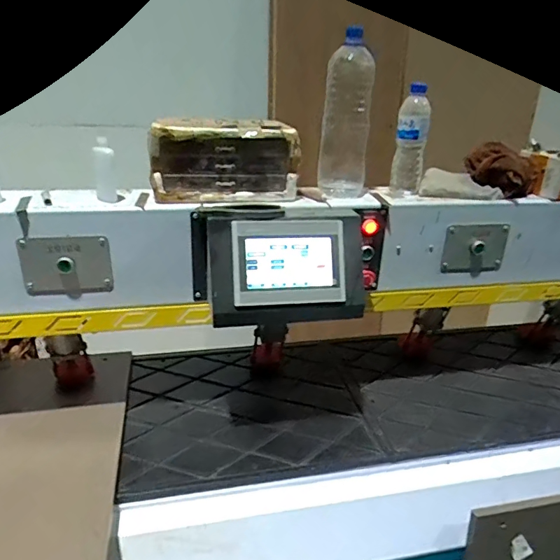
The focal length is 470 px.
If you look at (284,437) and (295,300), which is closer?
(295,300)

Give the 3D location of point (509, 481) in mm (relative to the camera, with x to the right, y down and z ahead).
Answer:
(472, 416, 961)

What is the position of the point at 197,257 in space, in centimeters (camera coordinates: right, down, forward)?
(-15.5, -4.3, 87.2)

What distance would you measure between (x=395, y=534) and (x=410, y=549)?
1.62 inches

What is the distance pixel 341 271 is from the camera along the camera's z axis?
83.1cm

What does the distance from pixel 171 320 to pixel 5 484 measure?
15.11 inches

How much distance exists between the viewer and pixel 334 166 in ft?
3.123

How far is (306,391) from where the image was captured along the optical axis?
3.569 ft

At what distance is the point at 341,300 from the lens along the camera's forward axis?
0.826 m

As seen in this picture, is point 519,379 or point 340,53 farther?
point 519,379

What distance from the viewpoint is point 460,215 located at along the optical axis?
0.987 metres

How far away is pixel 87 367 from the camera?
1160 millimetres

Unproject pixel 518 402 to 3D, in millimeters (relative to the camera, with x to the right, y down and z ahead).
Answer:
(566, 290, 1107)

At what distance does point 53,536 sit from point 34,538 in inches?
1.08

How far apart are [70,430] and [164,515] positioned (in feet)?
0.801

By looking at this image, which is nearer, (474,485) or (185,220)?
(185,220)

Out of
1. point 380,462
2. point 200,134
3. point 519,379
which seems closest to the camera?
point 200,134

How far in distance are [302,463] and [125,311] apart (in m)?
0.450

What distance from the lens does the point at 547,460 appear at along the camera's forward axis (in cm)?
101.2

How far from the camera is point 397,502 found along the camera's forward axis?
91.7 centimetres

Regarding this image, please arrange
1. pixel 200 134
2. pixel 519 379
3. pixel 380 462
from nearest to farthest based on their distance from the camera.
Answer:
1. pixel 200 134
2. pixel 380 462
3. pixel 519 379

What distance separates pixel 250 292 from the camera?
80.5 cm

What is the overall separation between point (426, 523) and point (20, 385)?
94.5 centimetres
